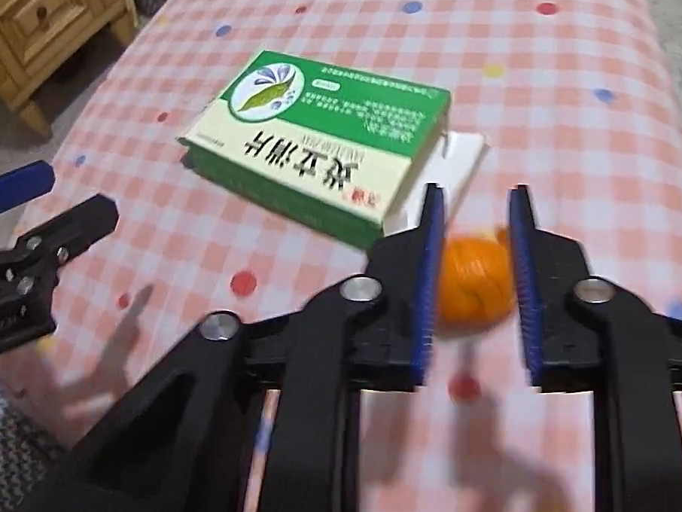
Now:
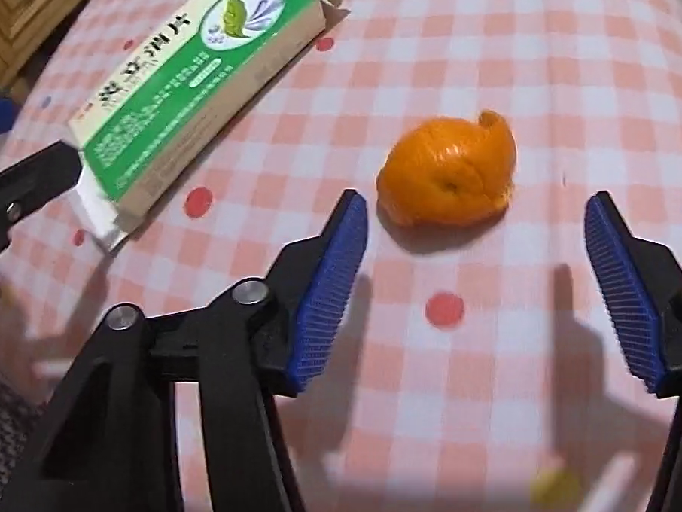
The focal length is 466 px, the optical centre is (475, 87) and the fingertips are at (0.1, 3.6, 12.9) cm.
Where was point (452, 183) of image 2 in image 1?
[474, 291]
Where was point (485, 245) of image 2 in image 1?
[498, 338]
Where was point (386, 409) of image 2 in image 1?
[416, 466]
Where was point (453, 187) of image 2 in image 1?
[475, 294]
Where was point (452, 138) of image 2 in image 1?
[475, 253]
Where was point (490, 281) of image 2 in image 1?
[503, 370]
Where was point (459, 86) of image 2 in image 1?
[478, 198]
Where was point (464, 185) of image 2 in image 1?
[484, 294]
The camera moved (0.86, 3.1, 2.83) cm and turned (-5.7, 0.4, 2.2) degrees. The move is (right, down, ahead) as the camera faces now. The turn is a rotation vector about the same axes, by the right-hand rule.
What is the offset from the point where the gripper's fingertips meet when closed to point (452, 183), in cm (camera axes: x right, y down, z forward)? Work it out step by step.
Match in image 1: (474, 291)
Lens distortion: too large to triangulate
Depth by eye ≈ 13.7 cm
Right of the camera = (x - centre x) · depth / focal length = (452 - 475) · 13.7 / 466 = -0.7 cm
Down from the camera = (y - centre y) · depth / focal length = (183 - 87) · 13.7 / 466 = 2.8 cm
Offset = (right, down, depth) - fingertips = (-0.7, 2.8, 13.7) - (0.1, 3.6, 12.9) = (-0.8, -0.8, 0.8) cm
If I closed now, would that point be between the fingertips? maybe
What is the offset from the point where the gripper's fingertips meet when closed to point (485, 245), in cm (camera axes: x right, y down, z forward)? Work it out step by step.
Match in image 1: (498, 338)
Lens distortion: too large to triangulate
Depth by eye ≈ 15.1 cm
Right of the camera ≈ 0.3 cm
Down from the camera ≈ 5.3 cm
Offset = (right, down, depth) - fingertips = (0.3, 5.3, 15.1) - (0.1, 3.6, 12.9) = (0.2, 1.7, 2.2) cm
If I closed now, would that point be between the fingertips? no
